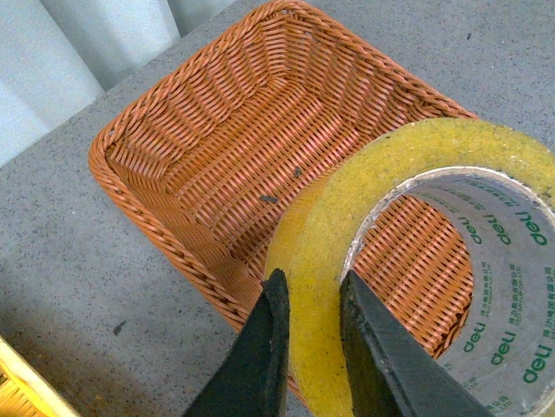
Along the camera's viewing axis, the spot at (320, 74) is 36 centimetres out.
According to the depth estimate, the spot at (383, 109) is 34 centimetres from the camera.
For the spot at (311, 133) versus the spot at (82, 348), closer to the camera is the spot at (82, 348).
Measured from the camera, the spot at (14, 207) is 34 centimetres away.
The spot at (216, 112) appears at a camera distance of 36 centimetres.
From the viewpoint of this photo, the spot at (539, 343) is 11 centimetres away.
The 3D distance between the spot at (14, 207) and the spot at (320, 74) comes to 32 centimetres.
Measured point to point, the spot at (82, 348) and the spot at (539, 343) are 31 centimetres apart.
